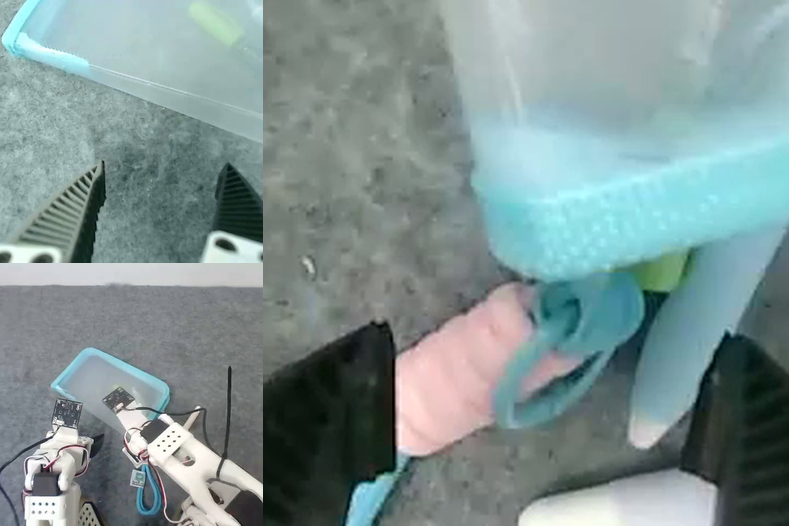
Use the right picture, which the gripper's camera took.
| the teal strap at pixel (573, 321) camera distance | 5.3 inches |
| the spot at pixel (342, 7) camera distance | 5.1 inches |
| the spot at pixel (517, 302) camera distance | 5.4 inches |
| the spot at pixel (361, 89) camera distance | 5.2 inches |
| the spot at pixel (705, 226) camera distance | 4.1 inches |
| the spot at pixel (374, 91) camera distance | 5.2 inches |
